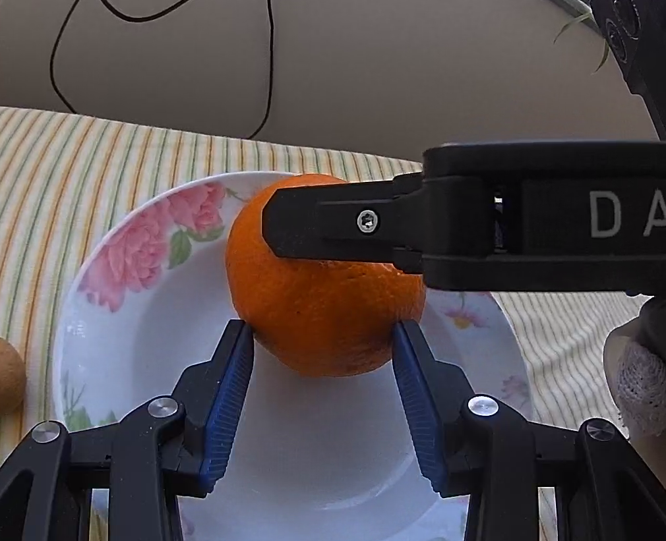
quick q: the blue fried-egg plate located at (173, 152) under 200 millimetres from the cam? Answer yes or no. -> Not in the image.
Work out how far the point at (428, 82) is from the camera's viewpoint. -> 426 millimetres.
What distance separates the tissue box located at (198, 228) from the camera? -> Not in view.
